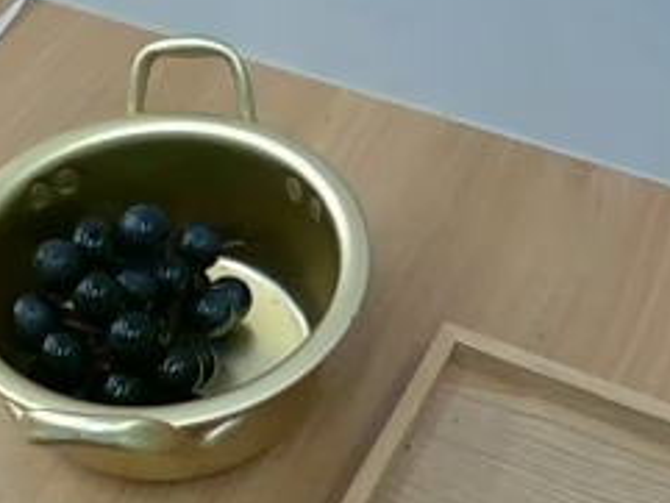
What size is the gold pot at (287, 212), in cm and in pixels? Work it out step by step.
Actual span ~ 16.0 cm
Edge pixels: (44, 143), (286, 429)
Apparent span = sqrt((286 - 44)**2 + (429 - 143)**2) = 375 px
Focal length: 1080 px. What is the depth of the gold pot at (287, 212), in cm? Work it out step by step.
Depth = focal length * actual span / apparent span = 1080 * 16.0 / 375 = 46.1 cm
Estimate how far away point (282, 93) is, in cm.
58.0
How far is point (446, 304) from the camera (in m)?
0.489
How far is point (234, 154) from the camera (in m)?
0.462
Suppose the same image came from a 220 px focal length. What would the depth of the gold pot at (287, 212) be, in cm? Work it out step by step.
Depth = focal length * actual span / apparent span = 220 * 16.0 / 375 = 9.4 cm
